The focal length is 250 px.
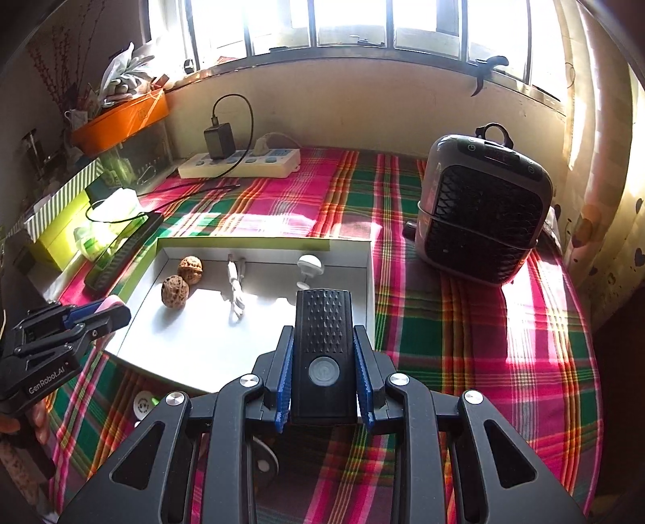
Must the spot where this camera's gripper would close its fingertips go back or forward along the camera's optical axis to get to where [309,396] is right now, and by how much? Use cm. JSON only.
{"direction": "back", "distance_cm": 3.5}

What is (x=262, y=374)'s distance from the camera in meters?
0.084

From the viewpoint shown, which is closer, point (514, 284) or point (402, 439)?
point (402, 439)

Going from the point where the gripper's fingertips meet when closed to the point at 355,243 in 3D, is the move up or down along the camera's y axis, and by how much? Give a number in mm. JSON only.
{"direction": "up", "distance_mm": 60}

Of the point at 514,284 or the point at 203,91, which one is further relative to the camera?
the point at 203,91

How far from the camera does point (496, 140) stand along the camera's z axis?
0.344 metres

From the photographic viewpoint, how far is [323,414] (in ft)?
0.292

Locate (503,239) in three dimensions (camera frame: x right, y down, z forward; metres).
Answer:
(0.155, -0.026, 0.167)

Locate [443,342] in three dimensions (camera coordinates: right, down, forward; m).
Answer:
(0.104, 0.061, 0.185)

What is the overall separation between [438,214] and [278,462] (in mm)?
230

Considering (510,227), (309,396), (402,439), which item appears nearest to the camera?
(402,439)

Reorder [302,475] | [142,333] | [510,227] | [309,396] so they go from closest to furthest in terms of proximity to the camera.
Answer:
[309,396], [302,475], [510,227], [142,333]

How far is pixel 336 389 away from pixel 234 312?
0.149m

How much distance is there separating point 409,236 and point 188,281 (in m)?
0.248

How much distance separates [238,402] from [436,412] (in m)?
0.064

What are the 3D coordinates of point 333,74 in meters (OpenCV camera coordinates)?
(0.024, -0.366, 0.357)

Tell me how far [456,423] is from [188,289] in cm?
24.3

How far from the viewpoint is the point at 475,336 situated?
0.605 feet

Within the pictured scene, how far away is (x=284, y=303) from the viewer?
21.9cm

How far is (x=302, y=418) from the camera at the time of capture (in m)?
0.088

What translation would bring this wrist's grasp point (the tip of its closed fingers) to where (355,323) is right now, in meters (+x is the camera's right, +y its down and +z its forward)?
(0.028, 0.008, 0.072)

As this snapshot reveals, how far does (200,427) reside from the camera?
6.3cm

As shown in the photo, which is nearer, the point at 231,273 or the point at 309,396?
the point at 309,396

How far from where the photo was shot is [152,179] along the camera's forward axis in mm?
471

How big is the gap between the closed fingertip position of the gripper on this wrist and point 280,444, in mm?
91

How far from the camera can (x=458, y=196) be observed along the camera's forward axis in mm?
171

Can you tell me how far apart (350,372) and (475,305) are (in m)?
0.175
